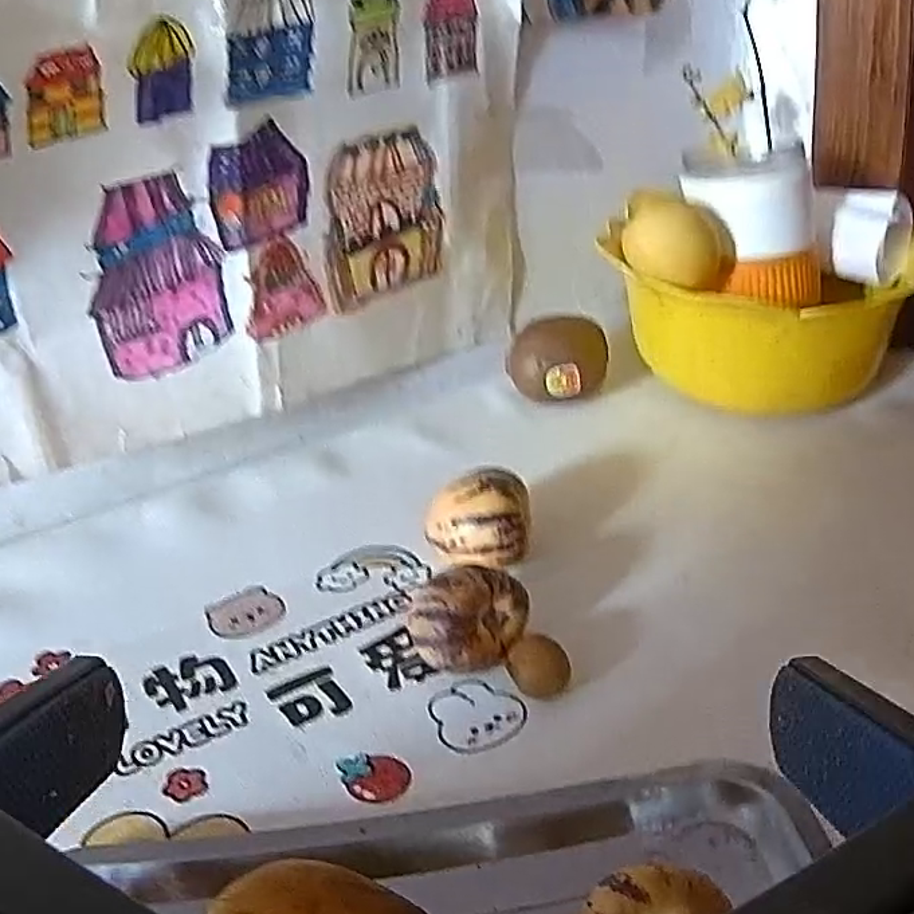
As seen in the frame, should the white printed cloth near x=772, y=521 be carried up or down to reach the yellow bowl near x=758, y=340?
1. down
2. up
2.
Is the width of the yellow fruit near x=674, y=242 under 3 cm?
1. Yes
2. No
2.
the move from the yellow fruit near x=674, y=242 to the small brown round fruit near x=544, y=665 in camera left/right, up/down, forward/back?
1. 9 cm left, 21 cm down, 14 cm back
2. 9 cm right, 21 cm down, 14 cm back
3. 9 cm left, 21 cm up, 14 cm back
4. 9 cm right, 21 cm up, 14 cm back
1.
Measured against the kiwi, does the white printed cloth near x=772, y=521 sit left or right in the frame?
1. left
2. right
2.
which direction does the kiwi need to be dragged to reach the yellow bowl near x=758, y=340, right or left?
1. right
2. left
1.
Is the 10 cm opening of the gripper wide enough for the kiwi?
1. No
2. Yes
2.
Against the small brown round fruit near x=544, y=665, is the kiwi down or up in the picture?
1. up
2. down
1.
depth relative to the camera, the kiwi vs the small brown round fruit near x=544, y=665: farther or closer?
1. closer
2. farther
2.
